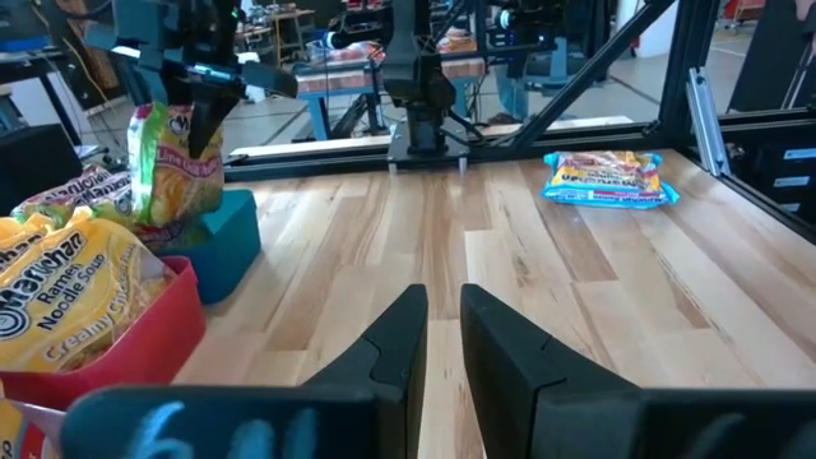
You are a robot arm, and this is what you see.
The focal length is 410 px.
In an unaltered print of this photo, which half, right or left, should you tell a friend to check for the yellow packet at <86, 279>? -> Left.
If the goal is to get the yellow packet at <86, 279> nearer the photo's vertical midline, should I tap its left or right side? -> Left.
